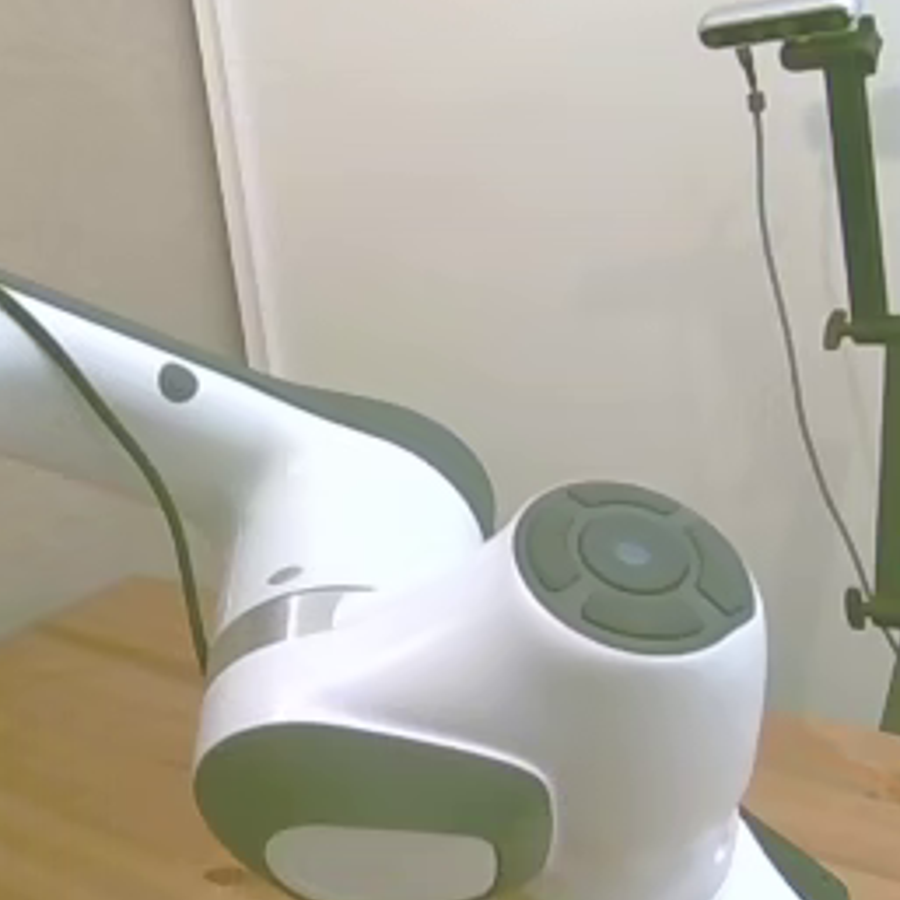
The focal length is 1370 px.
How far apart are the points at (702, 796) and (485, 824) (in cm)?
6.8
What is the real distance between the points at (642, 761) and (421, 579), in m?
0.082
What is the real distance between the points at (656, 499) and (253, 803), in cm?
15.0
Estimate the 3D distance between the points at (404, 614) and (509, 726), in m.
0.044
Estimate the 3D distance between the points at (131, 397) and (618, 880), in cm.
22.2
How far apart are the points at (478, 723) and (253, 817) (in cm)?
7.3
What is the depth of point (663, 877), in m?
0.439
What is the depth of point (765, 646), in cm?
40.0
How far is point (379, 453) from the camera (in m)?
0.481
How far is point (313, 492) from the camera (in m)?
0.469
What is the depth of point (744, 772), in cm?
41.9
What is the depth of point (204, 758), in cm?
42.0
